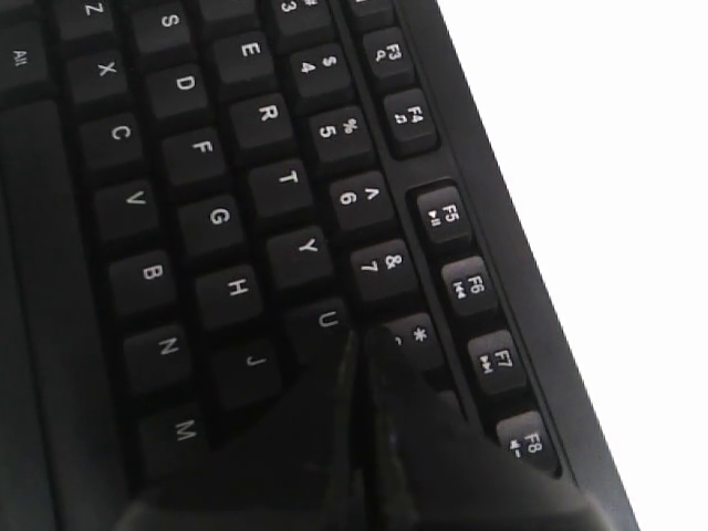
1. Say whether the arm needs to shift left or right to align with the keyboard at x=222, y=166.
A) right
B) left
B) left
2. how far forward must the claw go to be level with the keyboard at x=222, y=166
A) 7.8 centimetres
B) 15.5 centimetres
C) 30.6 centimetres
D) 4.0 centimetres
D) 4.0 centimetres
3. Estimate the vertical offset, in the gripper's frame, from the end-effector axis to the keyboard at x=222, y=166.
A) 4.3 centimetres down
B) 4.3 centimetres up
B) 4.3 centimetres up
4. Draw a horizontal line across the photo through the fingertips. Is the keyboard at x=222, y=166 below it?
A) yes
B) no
B) no
